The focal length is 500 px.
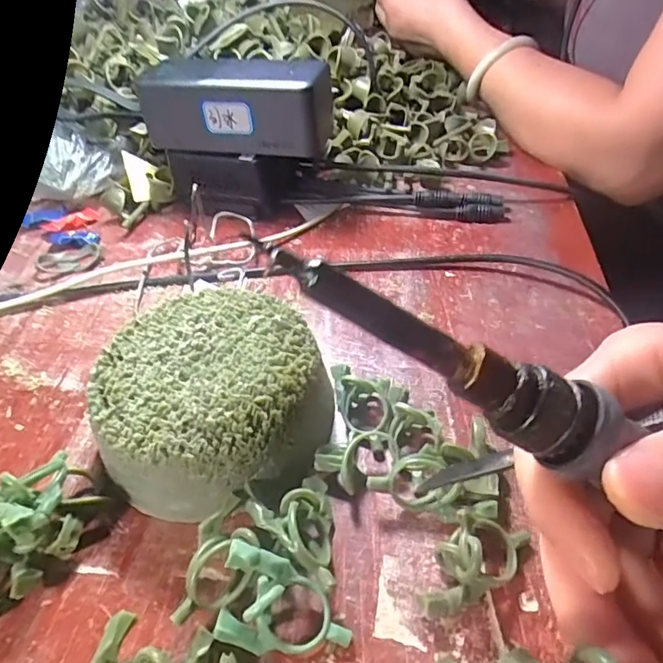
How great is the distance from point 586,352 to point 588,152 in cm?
19.9

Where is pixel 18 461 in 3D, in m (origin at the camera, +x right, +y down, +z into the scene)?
(-0.151, 0.063, 0.242)

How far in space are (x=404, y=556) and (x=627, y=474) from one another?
114 mm

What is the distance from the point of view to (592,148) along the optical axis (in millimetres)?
385

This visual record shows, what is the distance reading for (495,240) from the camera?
35.0cm

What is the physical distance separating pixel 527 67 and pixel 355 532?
1.293ft

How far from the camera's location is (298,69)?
13.16 inches

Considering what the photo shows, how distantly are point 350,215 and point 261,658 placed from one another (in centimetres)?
29.7

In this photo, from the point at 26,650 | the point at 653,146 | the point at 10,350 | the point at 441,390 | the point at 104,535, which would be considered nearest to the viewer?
the point at 26,650

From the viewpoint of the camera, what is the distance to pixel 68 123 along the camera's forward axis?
40.3 cm

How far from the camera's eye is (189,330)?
23.3cm

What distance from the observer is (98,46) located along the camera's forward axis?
16.65 inches

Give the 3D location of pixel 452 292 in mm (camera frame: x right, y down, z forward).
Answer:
(76, -25, 314)

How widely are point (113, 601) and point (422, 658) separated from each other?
11.8 centimetres

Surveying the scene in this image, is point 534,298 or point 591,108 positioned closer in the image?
point 534,298

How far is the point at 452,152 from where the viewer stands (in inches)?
17.58

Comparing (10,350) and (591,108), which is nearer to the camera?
(10,350)

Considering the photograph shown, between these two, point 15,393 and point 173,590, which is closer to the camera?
point 173,590

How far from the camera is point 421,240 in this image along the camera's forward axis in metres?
0.358

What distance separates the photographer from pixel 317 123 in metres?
0.345

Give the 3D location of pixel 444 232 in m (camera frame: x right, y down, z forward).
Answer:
(0.081, -0.072, 0.362)

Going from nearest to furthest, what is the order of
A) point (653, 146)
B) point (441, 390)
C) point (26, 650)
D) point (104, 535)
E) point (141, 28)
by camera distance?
point (26, 650), point (104, 535), point (441, 390), point (653, 146), point (141, 28)

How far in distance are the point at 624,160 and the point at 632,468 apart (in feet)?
1.110
